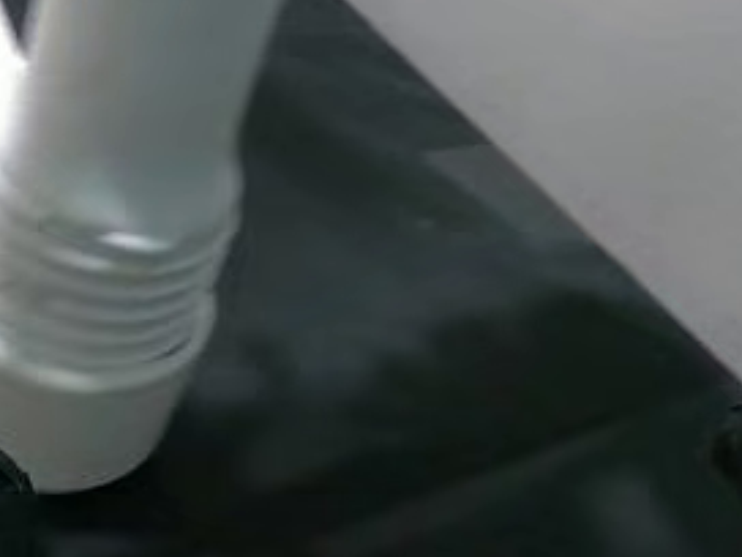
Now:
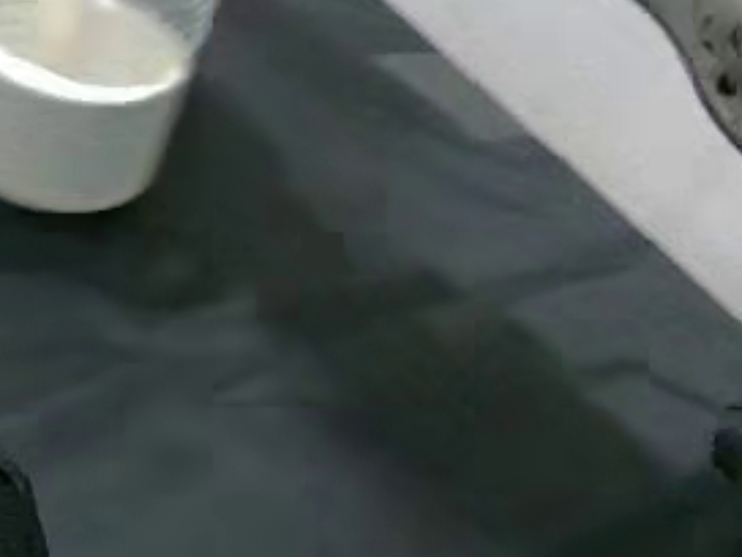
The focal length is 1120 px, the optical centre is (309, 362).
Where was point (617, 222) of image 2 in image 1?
[685, 344]
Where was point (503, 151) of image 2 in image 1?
[558, 263]
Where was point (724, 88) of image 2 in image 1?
moved
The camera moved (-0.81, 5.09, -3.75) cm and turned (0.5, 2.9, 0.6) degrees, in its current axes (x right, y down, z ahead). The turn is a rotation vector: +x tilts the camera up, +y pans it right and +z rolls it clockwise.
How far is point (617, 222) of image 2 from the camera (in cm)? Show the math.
In image 1: (685, 344)
Lens distortion: small
Without the rotation = (685, 344) rotated by (-0.5, -2.9, -0.6) degrees = (623, 350)
Parallax in y = 350 - 222 = 128 px
Pixels from centre = 350 - 362 = -12 px
Depth = (focal length * move down - pixels from centre * move ahead) / parallax = (1120 * 5.09 - (-12) * (-3.75)) / 128 = (5700.8 - 45) / 128 = 5655.8 / 128 = 44.2 cm
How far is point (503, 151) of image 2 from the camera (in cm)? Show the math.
In image 1: (558, 263)
Lens distortion: small
Without the rotation = (558, 263) rotated by (-0.5, -2.9, -0.6) degrees = (498, 271)
Parallax in y = 271 - 151 = 120 px
Pixels from centre = 271 - 362 = -91 px
Depth = (focal length * move down - pixels from centre * move ahead) / parallax = (1120 * 5.09 - (-91) * (-3.75)) / 120 = (5700.8 - 341.25) / 120 = 5359.55 / 120 = 44.7 cm
